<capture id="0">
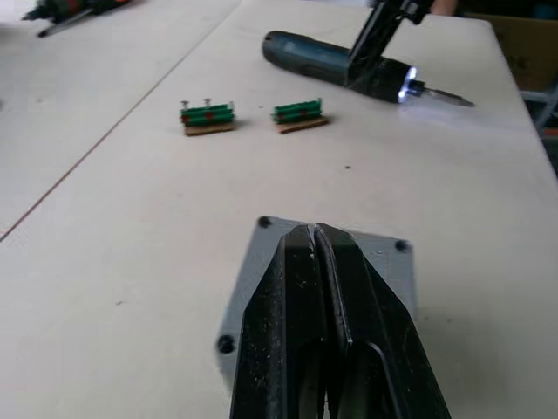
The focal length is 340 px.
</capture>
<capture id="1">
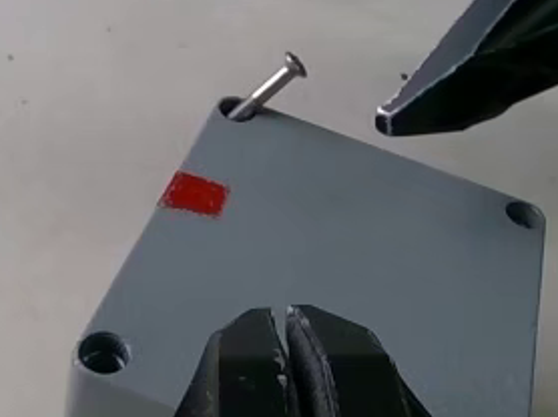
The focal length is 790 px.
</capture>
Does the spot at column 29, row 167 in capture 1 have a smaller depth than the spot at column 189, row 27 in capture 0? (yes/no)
yes

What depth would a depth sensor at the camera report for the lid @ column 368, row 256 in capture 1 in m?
approx. 0.145 metres

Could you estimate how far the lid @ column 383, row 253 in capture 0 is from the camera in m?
approx. 0.150 metres

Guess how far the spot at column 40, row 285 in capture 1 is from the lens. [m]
approx. 0.189 metres

